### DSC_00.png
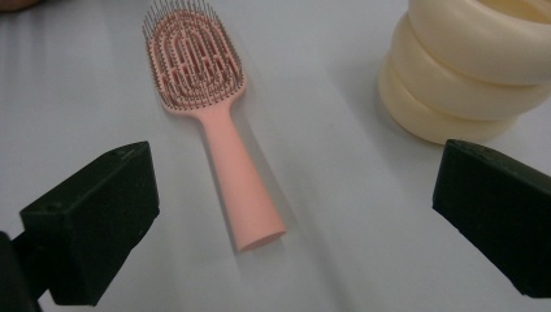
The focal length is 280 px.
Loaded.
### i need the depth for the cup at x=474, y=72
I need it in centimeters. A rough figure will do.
15 centimeters

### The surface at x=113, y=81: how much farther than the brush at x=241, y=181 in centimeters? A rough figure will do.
7 centimeters

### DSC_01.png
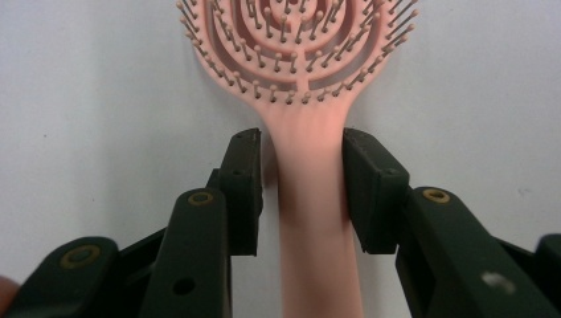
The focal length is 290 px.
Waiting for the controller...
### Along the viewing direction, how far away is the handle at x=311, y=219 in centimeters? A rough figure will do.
8 centimeters

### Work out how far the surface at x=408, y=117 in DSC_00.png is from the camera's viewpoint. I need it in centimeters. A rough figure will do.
20 centimeters

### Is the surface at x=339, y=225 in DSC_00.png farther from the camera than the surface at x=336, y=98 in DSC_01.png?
Yes

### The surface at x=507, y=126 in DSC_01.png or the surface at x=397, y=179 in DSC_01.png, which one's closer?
The surface at x=397, y=179 in DSC_01.png

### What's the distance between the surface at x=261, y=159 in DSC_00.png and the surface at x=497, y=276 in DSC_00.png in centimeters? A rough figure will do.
17 centimeters

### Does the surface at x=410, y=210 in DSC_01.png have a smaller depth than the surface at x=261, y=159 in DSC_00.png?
Yes

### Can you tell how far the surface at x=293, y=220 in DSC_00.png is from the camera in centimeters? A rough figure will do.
19 centimeters

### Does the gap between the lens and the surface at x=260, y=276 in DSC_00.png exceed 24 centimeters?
No

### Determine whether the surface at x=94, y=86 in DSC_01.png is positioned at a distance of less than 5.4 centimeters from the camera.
No

